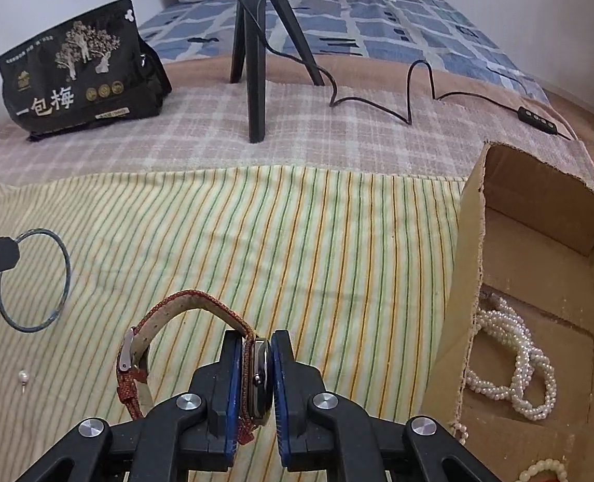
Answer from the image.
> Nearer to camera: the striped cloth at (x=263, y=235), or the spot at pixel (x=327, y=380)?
The spot at pixel (x=327, y=380), it seems.
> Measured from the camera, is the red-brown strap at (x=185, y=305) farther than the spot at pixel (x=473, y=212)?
No.
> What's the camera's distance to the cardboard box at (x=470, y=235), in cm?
17.2 cm, roughly.
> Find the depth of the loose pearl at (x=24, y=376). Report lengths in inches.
Close to 6.0 in.
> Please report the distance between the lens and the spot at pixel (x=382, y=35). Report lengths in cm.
Depth: 53.2 cm.
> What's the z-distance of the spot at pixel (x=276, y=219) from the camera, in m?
Roughly 0.231 m from the viewpoint.
